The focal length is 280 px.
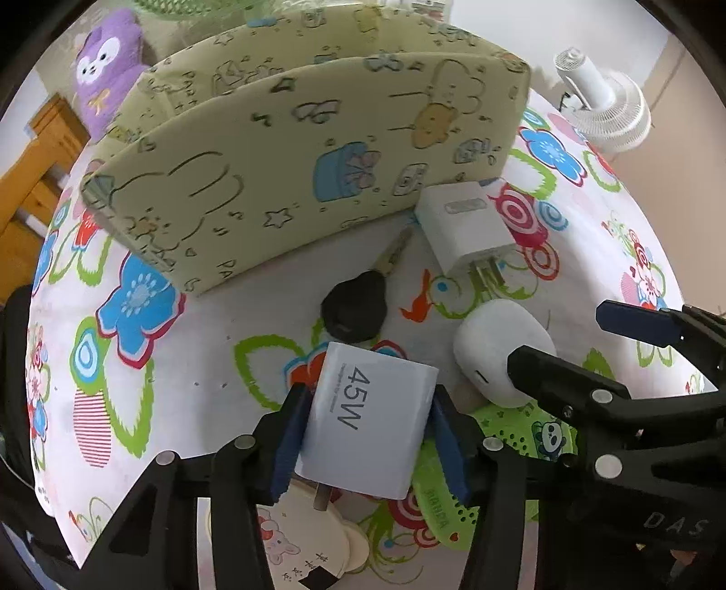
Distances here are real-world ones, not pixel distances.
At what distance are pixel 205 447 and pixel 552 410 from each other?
156 mm

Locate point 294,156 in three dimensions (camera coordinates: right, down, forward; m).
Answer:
(-0.026, -0.057, 0.085)

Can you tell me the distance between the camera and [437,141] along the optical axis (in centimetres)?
10.5

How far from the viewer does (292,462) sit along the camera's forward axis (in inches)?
3.34

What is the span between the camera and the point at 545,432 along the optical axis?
0.115m

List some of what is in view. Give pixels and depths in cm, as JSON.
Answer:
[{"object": "desk", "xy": [204, 354], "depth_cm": 13.0}, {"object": "green printed organizer box", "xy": [291, 182], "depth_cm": 9.6}, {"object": "black key", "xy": [356, 309], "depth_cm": 13.7}, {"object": "white earbud case", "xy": [495, 354], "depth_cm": 11.3}]

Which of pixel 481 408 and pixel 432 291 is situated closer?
pixel 481 408

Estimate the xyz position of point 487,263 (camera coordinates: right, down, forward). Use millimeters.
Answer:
(69, -30, 145)

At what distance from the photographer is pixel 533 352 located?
0.306 ft

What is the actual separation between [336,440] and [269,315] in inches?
2.88

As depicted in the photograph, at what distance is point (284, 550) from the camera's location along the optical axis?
94mm

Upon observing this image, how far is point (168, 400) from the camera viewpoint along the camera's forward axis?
121mm

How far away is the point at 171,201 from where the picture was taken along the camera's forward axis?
7.5cm

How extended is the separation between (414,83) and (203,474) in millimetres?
145

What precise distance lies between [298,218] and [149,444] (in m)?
0.153

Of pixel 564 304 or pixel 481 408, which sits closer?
pixel 481 408

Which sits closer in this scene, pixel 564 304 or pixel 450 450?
pixel 450 450

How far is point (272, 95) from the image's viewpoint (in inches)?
2.33
